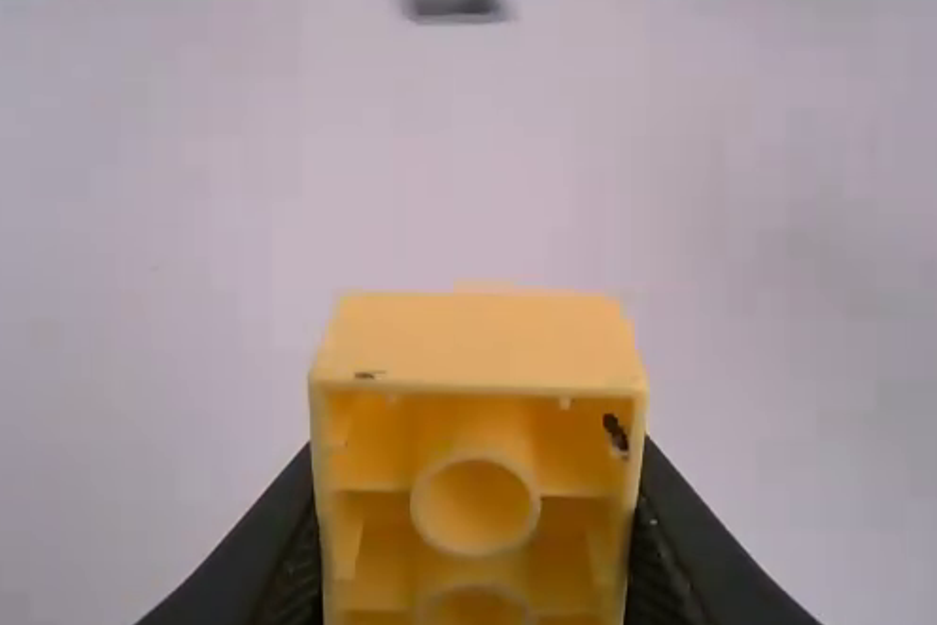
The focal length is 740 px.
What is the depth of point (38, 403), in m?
0.27
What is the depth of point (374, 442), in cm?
7.4
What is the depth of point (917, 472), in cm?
37.1
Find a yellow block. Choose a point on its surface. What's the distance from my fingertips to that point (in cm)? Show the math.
Where the fingertips would meet: pixel (473, 473), depth ≈ 9.5 cm
Yellow block: pixel (475, 335), depth ≈ 7.5 cm
Forward = object depth − fingertip depth = 7.5 − 9.5 = -2.0 cm
Right of the fingertips ≈ 0.0 cm
Down from the fingertips ≈ -2.1 cm
Straight-line distance = √(forward² + right² + down²) = √((-2.0)² + 0.0² + (-2.1)²) = 2.9 cm
